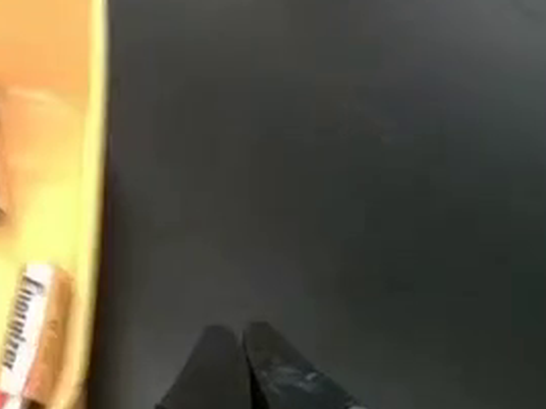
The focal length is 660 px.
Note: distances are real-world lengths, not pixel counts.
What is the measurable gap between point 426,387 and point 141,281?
0.084 metres

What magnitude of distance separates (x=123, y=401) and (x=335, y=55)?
0.149 m

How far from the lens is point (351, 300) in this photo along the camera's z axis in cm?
19.5

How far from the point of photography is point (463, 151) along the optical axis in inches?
9.08

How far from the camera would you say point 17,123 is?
21.9 cm

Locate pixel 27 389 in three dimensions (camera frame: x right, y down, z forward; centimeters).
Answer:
(-6.1, 4.6, 15.6)

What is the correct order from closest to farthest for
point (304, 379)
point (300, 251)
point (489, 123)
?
point (304, 379)
point (300, 251)
point (489, 123)

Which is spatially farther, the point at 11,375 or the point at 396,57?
the point at 396,57

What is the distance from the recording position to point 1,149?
206 millimetres

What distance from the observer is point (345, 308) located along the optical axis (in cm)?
19.4

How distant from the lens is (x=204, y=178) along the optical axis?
8.56 inches

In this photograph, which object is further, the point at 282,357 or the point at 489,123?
the point at 489,123

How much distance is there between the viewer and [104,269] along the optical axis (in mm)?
194

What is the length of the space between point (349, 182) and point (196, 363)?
141mm

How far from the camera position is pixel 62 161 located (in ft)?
0.700

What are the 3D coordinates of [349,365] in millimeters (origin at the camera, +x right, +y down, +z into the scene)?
(20, 44, 183)

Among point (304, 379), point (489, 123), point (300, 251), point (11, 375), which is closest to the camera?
point (304, 379)

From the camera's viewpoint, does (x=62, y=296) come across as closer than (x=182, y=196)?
Yes

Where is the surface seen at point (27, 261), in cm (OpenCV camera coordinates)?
(-7.4, 1.7, 19.0)

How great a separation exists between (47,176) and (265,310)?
84 mm

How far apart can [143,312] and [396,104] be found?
11.6 centimetres

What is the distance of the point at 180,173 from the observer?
0.218 metres

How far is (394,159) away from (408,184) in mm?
11
